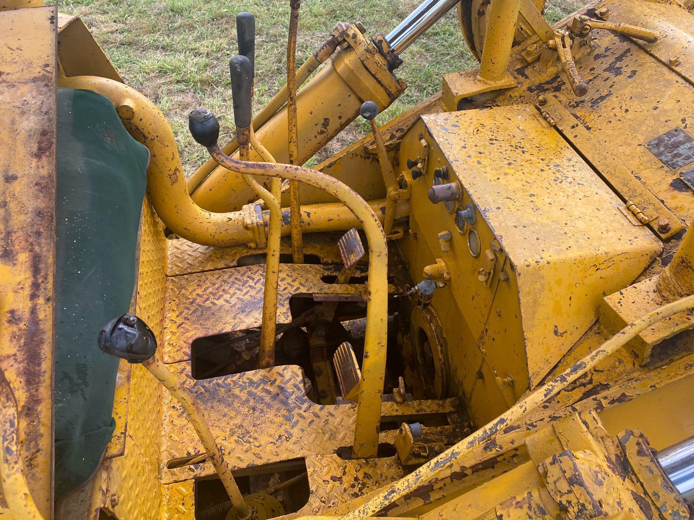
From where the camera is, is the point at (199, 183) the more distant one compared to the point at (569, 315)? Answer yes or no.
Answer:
Yes
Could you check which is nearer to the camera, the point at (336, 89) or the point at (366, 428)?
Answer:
The point at (366, 428)
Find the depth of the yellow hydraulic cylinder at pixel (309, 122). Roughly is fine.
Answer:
2.3 metres
